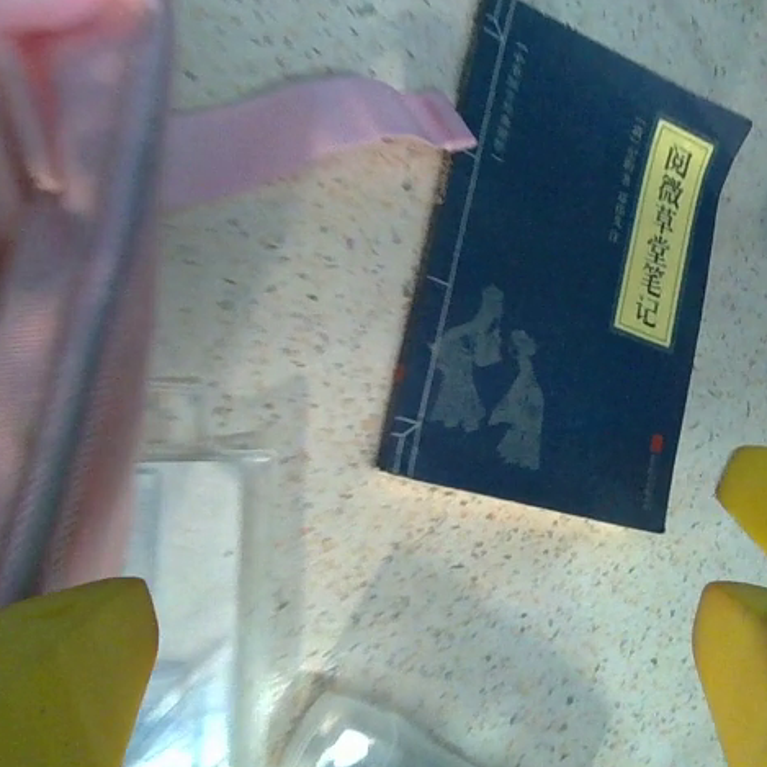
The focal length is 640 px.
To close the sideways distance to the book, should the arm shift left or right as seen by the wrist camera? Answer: right
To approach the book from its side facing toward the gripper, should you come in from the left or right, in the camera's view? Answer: left
